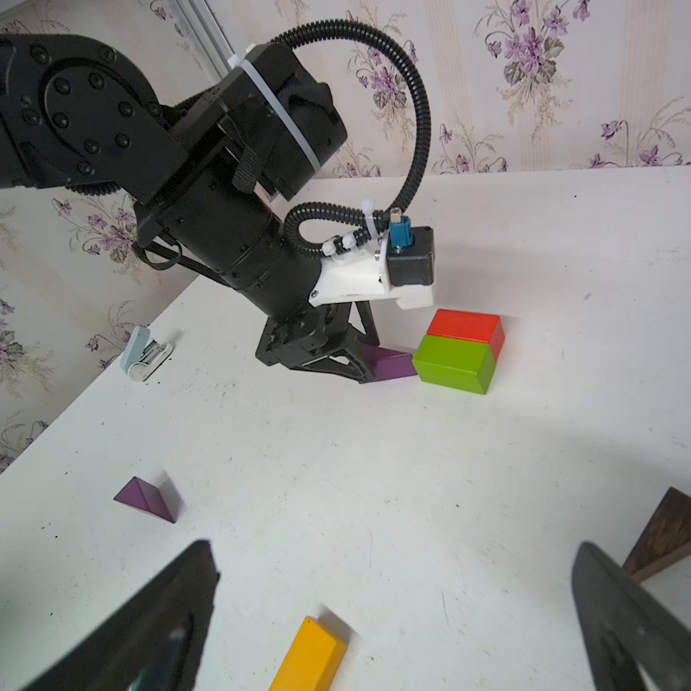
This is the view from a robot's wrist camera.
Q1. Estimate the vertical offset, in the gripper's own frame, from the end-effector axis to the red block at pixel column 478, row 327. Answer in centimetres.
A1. It's 4.7 centimetres down.

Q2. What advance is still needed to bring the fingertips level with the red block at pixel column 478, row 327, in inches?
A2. 9.3 inches forward.

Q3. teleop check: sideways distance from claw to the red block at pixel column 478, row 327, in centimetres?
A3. 7.7 centimetres to the right, roughly.

